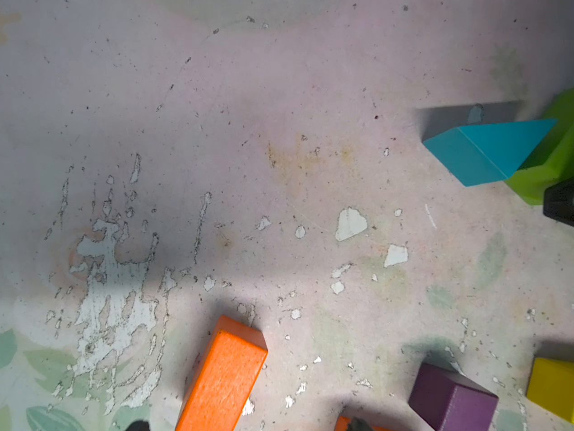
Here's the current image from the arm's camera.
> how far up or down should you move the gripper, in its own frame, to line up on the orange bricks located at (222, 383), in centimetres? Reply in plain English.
Shift 4.6 centimetres down.
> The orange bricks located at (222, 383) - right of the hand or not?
No
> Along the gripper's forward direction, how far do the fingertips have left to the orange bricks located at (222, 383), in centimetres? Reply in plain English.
Something like 4.9 centimetres.
